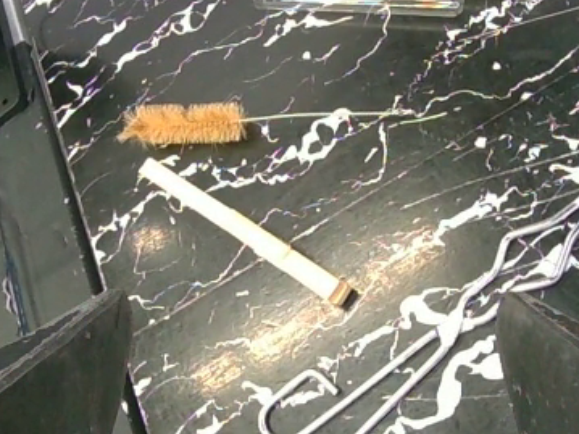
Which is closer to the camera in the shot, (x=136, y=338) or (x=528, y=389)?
(x=528, y=389)

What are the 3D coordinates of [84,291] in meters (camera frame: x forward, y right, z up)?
(0.436, -0.139, -0.051)

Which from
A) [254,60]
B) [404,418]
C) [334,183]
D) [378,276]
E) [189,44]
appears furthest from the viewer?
[189,44]

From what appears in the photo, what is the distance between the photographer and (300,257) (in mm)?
360

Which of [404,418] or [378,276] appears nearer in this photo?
[404,418]

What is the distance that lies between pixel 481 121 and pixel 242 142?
0.510ft

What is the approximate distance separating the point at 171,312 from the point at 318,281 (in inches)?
4.30

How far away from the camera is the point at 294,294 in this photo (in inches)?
14.65

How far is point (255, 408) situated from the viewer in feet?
1.178

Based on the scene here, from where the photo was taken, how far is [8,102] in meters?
0.523

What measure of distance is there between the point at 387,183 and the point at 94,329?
0.264 metres

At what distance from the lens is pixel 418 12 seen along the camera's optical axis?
0.398 meters

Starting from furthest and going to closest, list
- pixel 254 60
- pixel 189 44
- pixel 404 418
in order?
1. pixel 189 44
2. pixel 254 60
3. pixel 404 418

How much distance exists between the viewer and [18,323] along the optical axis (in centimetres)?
45.1

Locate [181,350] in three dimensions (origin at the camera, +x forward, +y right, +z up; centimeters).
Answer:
(39.2, -6.6, -8.3)

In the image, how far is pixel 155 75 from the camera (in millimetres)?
477

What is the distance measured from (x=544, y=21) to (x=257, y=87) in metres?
0.186

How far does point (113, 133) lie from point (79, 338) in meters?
0.379

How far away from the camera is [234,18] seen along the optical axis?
463 millimetres

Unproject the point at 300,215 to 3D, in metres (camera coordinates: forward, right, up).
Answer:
(0.387, 0.007, 0.001)

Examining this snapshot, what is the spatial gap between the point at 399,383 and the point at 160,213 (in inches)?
7.85

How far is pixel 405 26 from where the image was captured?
0.399 meters
